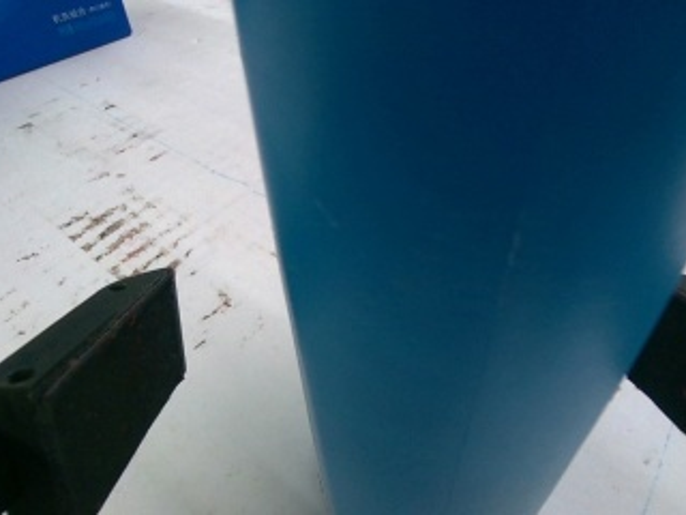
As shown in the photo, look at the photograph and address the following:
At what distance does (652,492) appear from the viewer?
0.448 feet

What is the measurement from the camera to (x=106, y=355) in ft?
0.23

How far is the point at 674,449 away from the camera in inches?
5.71

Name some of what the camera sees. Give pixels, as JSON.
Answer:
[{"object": "blue bottle", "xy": [464, 245]}]

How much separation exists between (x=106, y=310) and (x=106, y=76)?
34.3cm

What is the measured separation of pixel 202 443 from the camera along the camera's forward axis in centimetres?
15.4

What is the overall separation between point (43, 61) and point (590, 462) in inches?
17.31

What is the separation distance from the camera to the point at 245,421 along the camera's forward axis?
15.8 centimetres

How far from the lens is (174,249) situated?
8.59 inches

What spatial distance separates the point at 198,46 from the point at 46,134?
5.92 inches

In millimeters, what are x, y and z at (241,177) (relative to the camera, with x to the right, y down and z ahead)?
(-56, -44, 258)

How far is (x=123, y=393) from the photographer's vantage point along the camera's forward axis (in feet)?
0.24

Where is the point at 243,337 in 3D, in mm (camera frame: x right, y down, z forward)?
(-39, 31, 182)

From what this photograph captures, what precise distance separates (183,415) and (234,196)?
12.1cm

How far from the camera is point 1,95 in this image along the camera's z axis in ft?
1.10

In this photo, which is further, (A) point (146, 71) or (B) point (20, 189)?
(A) point (146, 71)

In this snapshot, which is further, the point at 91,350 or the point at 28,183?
the point at 28,183

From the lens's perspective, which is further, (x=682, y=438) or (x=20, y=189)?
(x=20, y=189)
